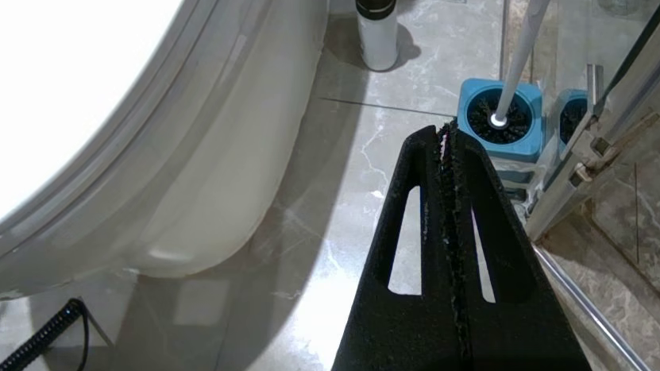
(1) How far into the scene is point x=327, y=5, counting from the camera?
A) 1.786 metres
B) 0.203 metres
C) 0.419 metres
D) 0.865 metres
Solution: D
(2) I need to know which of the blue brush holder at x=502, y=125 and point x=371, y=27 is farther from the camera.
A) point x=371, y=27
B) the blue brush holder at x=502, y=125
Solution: A
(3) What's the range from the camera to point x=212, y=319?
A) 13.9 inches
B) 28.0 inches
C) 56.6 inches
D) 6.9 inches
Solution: B
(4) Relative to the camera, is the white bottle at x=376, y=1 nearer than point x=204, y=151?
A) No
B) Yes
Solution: A
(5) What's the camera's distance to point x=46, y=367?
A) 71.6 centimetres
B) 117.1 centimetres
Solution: A
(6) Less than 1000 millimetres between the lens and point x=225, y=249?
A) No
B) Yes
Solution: B
